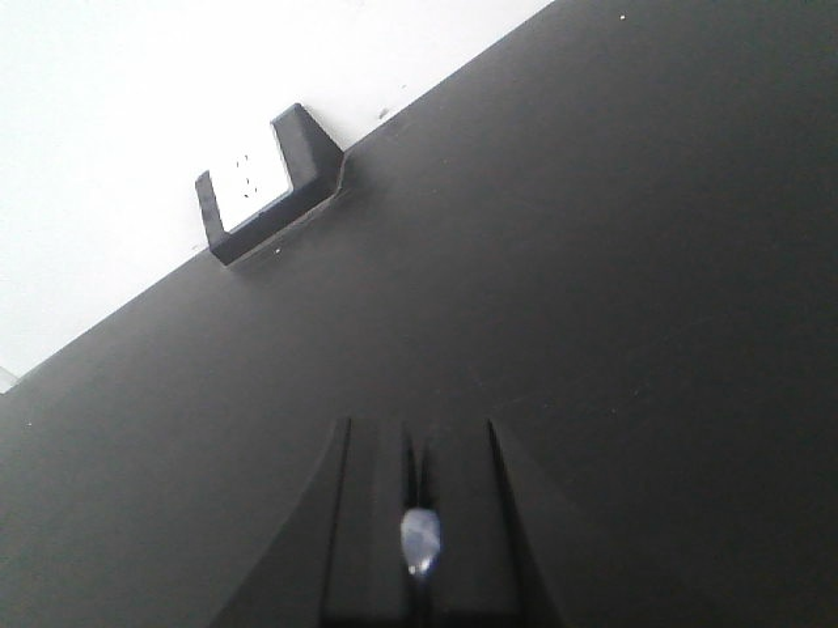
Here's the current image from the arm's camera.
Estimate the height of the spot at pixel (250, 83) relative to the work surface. about 4.1 inches
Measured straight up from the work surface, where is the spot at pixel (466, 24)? about 1.1 inches
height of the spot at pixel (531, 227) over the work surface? about 0.0 inches
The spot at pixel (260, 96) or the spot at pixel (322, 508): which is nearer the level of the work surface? the spot at pixel (260, 96)
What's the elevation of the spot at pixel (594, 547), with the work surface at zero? about 5.0 inches
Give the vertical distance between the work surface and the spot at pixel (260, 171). about 1.7 inches
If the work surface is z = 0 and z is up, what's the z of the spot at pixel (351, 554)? about 5.5 inches
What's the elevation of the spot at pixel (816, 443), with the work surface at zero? about 0.0 inches
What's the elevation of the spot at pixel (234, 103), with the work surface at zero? about 3.9 inches
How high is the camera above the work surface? about 7.7 inches
